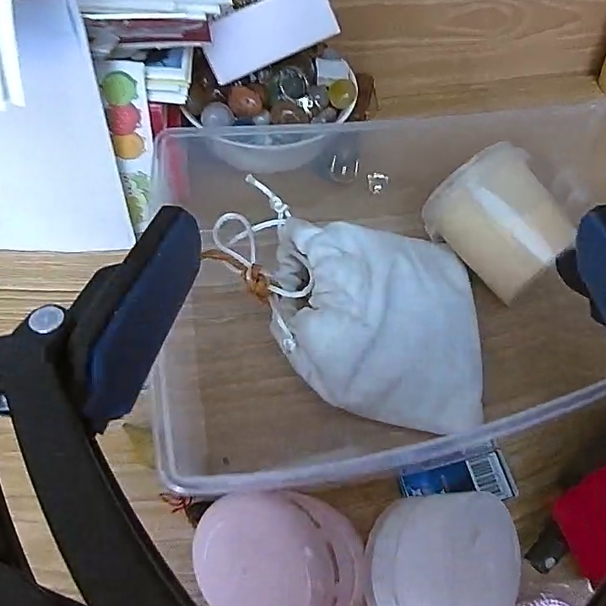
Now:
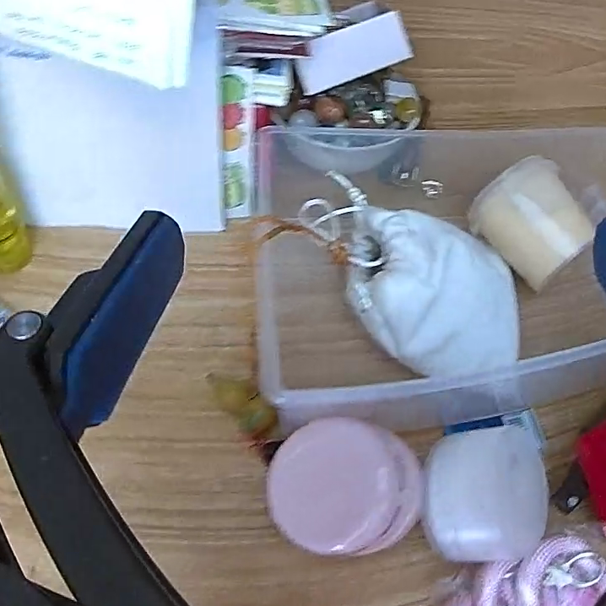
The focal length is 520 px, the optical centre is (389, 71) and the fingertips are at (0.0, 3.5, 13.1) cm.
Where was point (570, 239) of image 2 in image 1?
[544, 240]
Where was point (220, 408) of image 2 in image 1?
[140, 462]
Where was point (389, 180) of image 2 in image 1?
[327, 176]
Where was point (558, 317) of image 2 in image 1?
[530, 331]
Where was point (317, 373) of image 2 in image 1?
[241, 422]
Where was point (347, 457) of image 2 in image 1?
[272, 545]
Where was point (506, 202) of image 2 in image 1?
[468, 199]
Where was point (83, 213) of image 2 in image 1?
out of view
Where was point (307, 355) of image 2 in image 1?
[230, 401]
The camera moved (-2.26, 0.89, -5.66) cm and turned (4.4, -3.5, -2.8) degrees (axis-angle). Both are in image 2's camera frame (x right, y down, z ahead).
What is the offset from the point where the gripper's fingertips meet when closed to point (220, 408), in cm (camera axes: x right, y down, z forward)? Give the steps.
In image 1: (140, 462)
Lens distortion: too large to triangulate
Depth ≈ 20.6 cm
Right of the camera ≈ -8.3 cm
Down from the camera ≈ 16.6 cm
From the fingertips = (right, down, depth) - fingertips = (-8.3, 16.6, 20.6) - (0.0, 3.5, 13.1) = (-8.3, 13.1, 7.5) cm
If I closed now, would that point be between the fingertips? no
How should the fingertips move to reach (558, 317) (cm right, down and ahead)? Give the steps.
In image 1: (530, 331)
Lens distortion: large, but it mostly cancels out here
Without the rotation = (530, 331) rotated by (-4.4, 3.5, 2.8) degrees = (557, 396)
Parallax in y = 396 - 317 = 79 px
Pixels from centre = 396 - 71 = 325 px
Depth = (focal length * move down - pixels from centre * move ahead) / parallax = (520 * 0.89 - 325 * (-5.66)) / 79 = (462.8 - (-1839.5)) / 79 = 2302.3 / 79 = 29.1 cm
Right of the camera ≈ 10.7 cm
Down from the camera ≈ 15.6 cm
From the fingertips = (right, down, depth) - fingertips = (10.7, 15.6, 29.1) - (0.0, 3.5, 13.1) = (10.7, 12.1, 16.0) cm
If I closed now, would that point be between the fingertips? no
